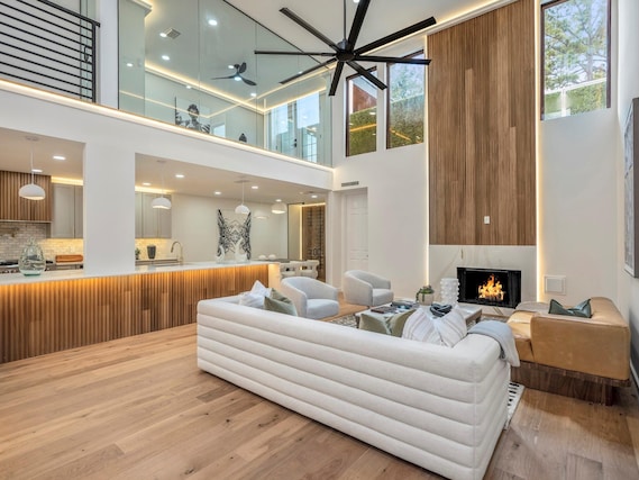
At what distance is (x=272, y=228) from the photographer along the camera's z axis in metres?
10.9

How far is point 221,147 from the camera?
18.9 feet

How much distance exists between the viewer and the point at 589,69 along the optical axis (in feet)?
17.1

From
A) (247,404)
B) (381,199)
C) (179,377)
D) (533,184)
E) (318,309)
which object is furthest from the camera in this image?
(381,199)

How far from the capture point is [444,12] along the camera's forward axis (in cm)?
618

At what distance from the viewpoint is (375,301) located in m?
5.39

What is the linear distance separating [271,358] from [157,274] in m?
3.10

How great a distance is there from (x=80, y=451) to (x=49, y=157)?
454 cm

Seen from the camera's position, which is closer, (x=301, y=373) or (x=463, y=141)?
(x=301, y=373)

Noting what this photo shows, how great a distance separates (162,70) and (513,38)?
5887 millimetres

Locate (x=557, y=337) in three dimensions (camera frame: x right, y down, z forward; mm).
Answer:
(2042, 840, 2962)

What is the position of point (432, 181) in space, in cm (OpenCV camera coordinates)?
(219, -113, 662)

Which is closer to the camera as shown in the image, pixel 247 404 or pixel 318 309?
pixel 247 404

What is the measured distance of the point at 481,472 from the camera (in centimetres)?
187

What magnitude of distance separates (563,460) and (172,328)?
15.9 feet

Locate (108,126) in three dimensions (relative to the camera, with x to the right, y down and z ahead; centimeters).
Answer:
(-278, -149, 445)

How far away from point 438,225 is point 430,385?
504 centimetres

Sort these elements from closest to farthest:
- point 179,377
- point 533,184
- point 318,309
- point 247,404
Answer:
point 247,404
point 179,377
point 318,309
point 533,184

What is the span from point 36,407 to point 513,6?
8.19 metres

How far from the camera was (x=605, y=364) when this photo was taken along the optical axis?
9.12 ft

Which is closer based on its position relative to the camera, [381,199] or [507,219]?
[507,219]

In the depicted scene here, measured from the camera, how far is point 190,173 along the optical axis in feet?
20.2

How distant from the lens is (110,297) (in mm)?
4512
